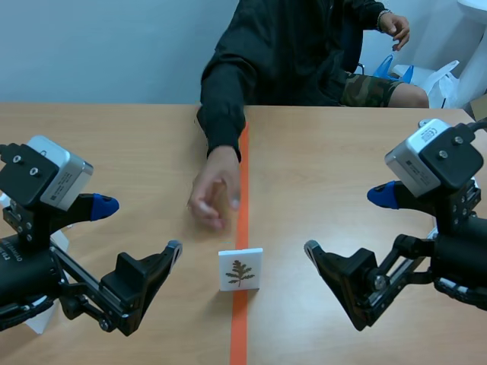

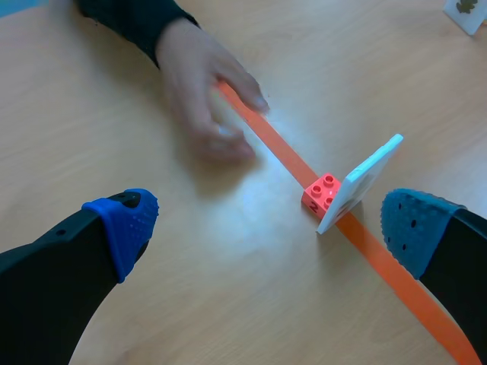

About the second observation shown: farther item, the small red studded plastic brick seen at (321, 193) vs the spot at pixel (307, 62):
the spot at pixel (307, 62)
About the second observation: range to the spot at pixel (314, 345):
22.3 cm
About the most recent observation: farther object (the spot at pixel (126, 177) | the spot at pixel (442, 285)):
the spot at pixel (126, 177)
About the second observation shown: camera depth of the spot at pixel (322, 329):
22.8 cm
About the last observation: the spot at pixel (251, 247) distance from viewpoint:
25.8 cm
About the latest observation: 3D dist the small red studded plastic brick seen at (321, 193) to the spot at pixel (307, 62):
18.6 cm
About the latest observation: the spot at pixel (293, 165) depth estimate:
29.3 cm
